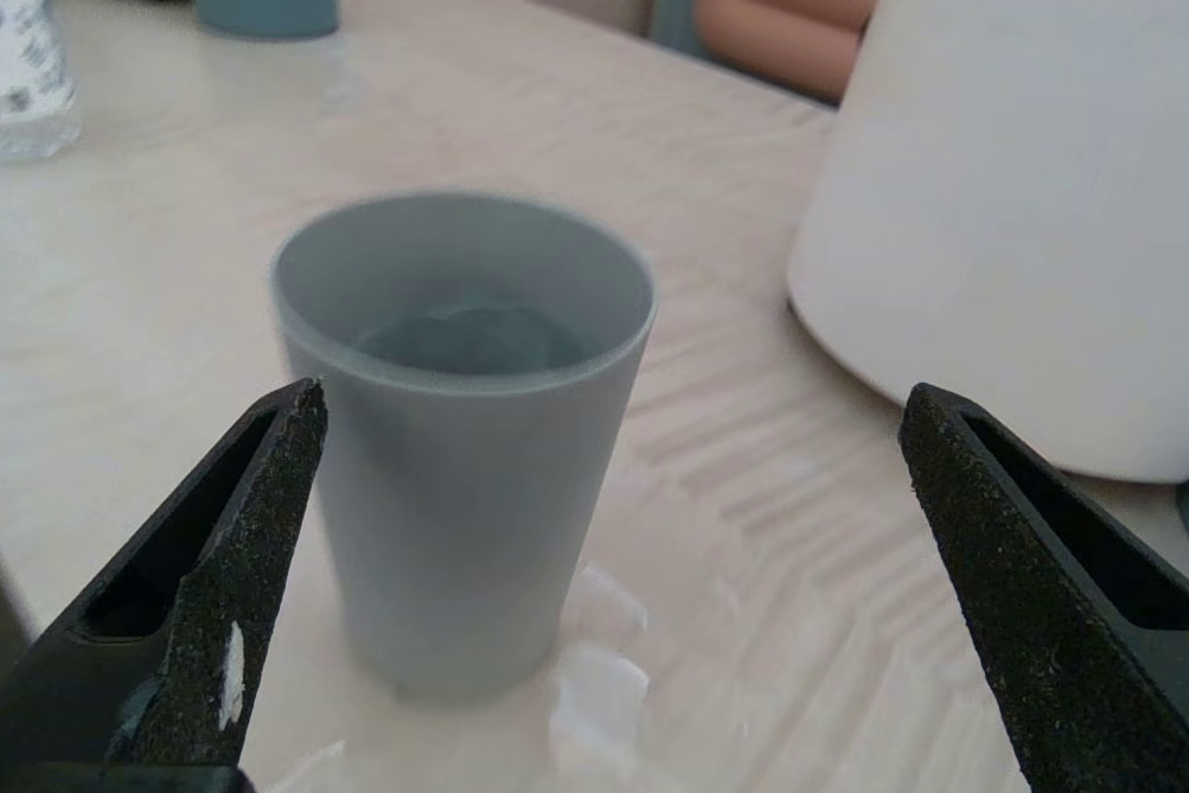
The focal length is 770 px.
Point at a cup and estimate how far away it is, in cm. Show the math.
Pixel: (470, 304)
Opposite edges: (442, 192), (543, 659)
Size in the image = √((543 − 442)² + (659 − 192)²) = 478 px
Actual size ≈ 11.8 cm
Depth = focal length × actual size / size in the image = 770 × 11.8 / 478 = 19.0 cm
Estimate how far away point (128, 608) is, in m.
0.082
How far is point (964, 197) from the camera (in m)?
0.261
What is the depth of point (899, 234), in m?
0.287
